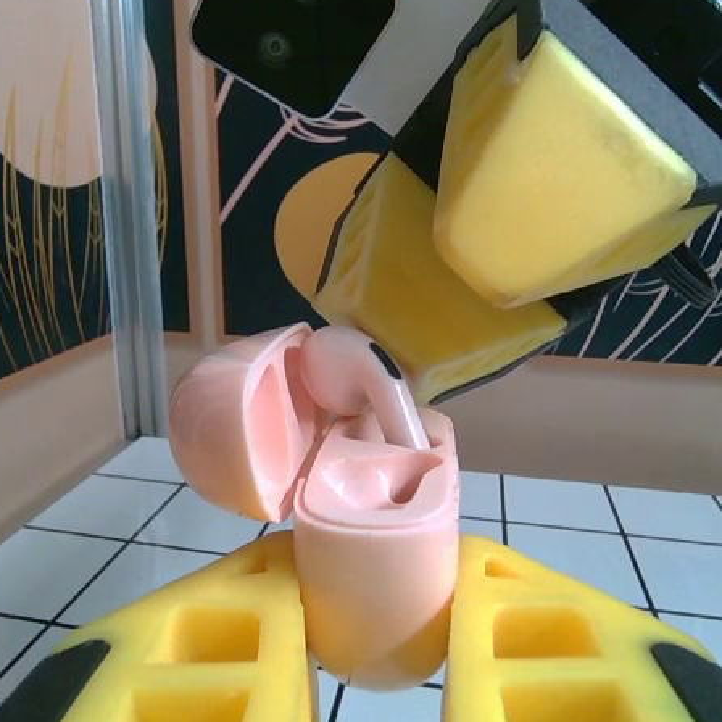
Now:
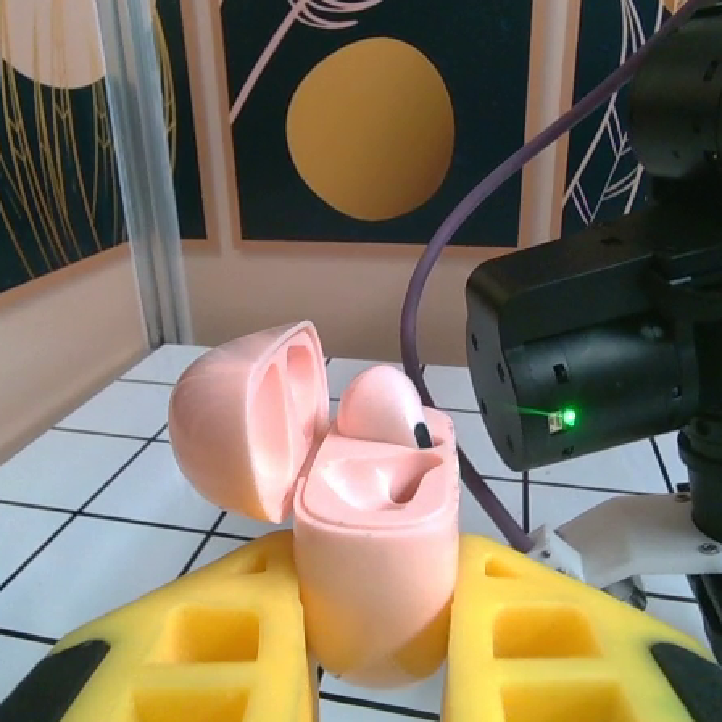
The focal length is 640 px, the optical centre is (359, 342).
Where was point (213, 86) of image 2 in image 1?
[205, 187]
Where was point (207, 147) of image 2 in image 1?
[195, 245]
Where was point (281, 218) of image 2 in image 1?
[265, 315]
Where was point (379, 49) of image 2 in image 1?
[366, 163]
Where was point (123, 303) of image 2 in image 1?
[102, 394]
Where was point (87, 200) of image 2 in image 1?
[75, 293]
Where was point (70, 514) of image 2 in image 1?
[43, 625]
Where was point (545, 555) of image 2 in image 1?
hidden
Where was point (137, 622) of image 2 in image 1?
on the gripper
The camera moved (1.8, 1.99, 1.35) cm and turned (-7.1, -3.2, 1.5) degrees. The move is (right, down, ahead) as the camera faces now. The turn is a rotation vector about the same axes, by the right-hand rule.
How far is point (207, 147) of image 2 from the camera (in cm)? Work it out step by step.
In image 1: (195, 245)
Lens distortion: small
Corrected for the turn = (195, 245) rotated by (7.1, 3.2, -1.5) degrees = (225, 168)
Shift in y = 168 - 147 = 21 px
Pixels from centre = 168 - 342 = -174 px
Depth = (focal length * move down - pixels from centre * move ahead) / shift = (640 * 1.99 - (-174) * 1.35) / 21 = (1273.6 - (-234.9)) / 21 = 1508.5 / 21 = 71.8 cm
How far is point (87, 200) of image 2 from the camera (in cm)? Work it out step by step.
In image 1: (75, 293)
Lens distortion: small
Corrected for the turn = (75, 293) rotated by (7.1, 3.2, -1.5) degrees = (110, 221)
Shift in x = 110 - 87 = 23 px
Pixels from centre = 110 - 359 = -249 px
Depth = (focal length * move right - pixels from centre * move ahead) / shift = (640 * 1.8 - (-249) * 1.35) / 23 = (1152 - (-336.15)) / 23 = 1488.15 / 23 = 64.7 cm
